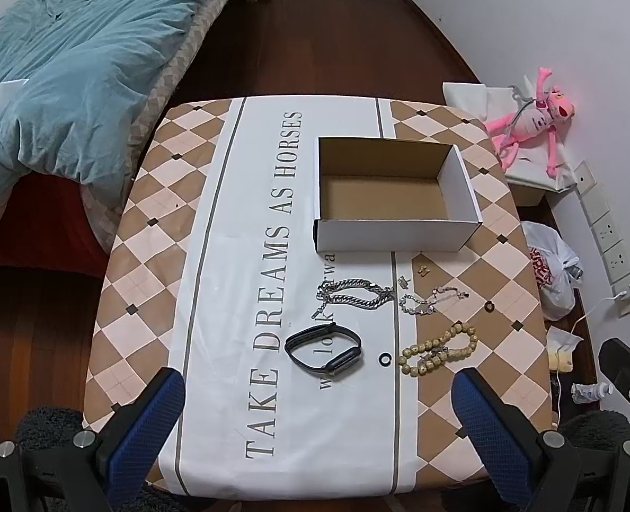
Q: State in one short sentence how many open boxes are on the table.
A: There is one open box on the table.
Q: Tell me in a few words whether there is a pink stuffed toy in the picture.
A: Yes, there is.
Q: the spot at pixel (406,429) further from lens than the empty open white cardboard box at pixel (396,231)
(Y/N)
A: N.
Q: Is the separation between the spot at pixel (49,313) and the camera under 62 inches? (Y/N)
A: Y.
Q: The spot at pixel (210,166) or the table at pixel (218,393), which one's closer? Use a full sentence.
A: Measured from the camera, the closer of the table at pixel (218,393) and the spot at pixel (210,166) is the table at pixel (218,393).
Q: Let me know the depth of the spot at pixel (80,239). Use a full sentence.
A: Measured from the camera, the spot at pixel (80,239) is 20.5 inches away.
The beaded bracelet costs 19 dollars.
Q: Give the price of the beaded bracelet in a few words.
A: 19 dollars
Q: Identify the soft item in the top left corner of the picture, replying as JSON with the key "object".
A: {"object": "teal duvet"}
